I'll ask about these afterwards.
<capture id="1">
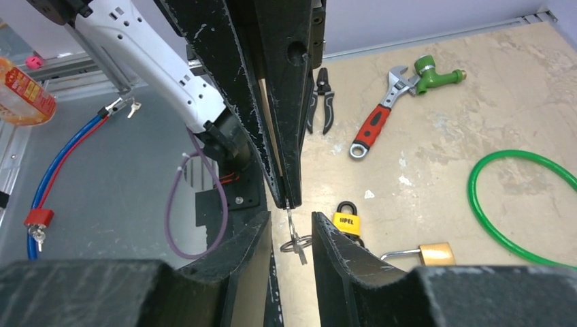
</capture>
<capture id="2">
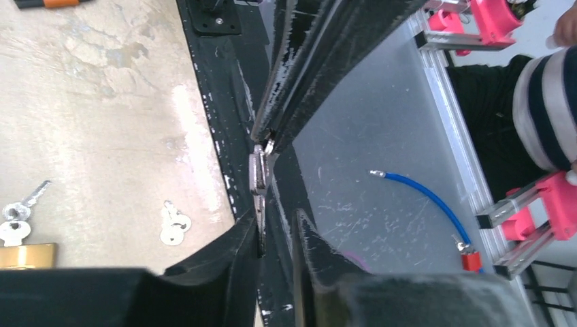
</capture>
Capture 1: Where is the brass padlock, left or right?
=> Right.
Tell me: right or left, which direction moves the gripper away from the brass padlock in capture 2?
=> Right.
